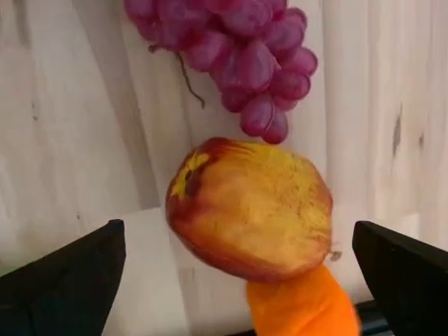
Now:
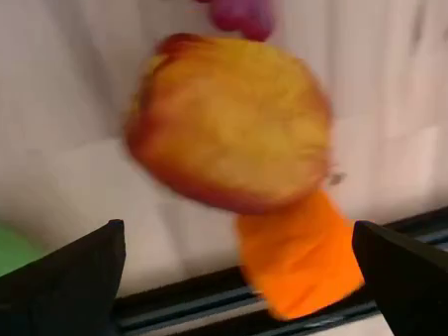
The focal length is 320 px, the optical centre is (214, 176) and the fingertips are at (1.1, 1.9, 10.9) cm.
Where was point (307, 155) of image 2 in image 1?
[315, 235]
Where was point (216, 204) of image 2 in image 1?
[238, 273]
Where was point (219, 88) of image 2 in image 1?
[251, 183]
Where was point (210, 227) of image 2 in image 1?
[224, 292]
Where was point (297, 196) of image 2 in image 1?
[305, 269]
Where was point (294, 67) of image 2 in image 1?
[304, 167]
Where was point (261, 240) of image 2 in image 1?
[272, 305]
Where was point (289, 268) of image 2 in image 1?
[299, 333]
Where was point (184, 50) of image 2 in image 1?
[224, 152]
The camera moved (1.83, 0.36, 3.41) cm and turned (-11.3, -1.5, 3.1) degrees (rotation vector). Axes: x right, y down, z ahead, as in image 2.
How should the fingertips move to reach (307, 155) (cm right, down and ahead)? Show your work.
In image 1: (315, 235)
Lens distortion: small
Corrected for the turn = (315, 235) rotated by (11.3, 1.5, -3.1) degrees = (324, 166)
Disparity in x = 324 - 307 = 17 px
Pixels from centre = 324 - 214 = 110 px
Depth = (focal length * move right - pixels from centre * move ahead) / disparity = (320 * 1.83 - 110 * 3.41) / 17 = (585.6 - 375.1) / 17 = 210.5 / 17 = 12.4 cm
Right of the camera = (x - centre x) * depth / focal length = (307 - 214) * 12.4 / 320 = 3.6 cm
Down from the camera = (y - centre y) * depth / focal length = (155 - 176) * 12.4 / 320 = -0.8 cm
From the fingertips = (right, down, depth) - fingertips = (3.6, -0.8, 12.4) - (1.1, 1.9, 10.9) = (2.5, -2.7, 1.5) cm
Is that point where the fingertips would close? no
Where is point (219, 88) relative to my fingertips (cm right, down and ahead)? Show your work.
In image 1: (251, 183)
Lens distortion: small
Corrected for the turn = (251, 183) rotated by (11.3, 1.5, -3.1) degrees = (259, 117)
Disparity in x = 259 - 219 = 40 px
Pixels from centre = 259 - 214 = 45 px
Depth = (focal length * move right - pixels from centre * move ahead) / disparity = (320 * 1.83 - 45 * 3.41) / 40 = (585.6 - 153.45) / 40 = 432.15 / 40 = 10.8 cm
Right of the camera = (x - centre x) * depth / focal length = (219 - 214) * 10.8 / 320 = 0.2 cm
Down from the camera = (y - centre y) * depth / focal length = (88 - 176) * 10.8 / 320 = -3.0 cm
From the fingertips = (right, down, depth) - fingertips = (0.2, -3.0, 10.8) - (1.1, 1.9, 10.9) = (-0.9, -4.9, -0.1) cm
Is that point where the fingertips would close? no
